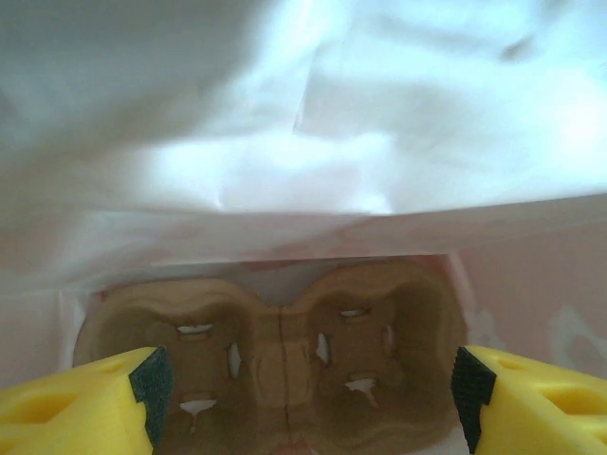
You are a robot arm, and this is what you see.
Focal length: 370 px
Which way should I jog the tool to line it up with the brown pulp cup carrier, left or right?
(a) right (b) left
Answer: (a) right
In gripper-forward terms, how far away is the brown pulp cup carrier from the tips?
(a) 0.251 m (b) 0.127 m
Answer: (b) 0.127 m
